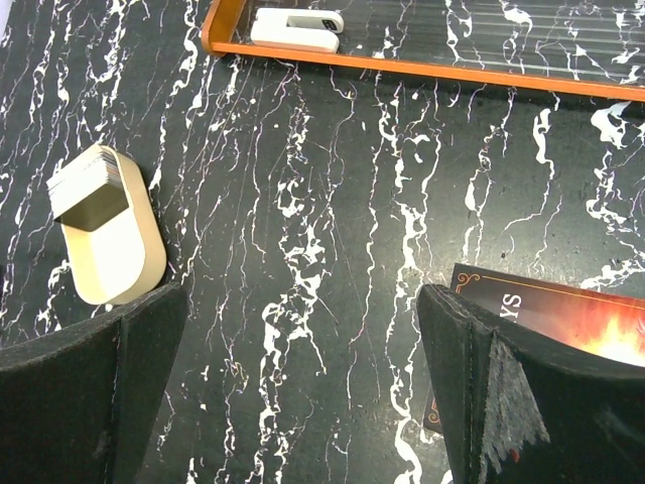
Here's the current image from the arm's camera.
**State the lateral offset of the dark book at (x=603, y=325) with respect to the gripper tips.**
22.4 cm right

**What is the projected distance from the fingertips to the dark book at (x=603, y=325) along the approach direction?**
5.9 cm

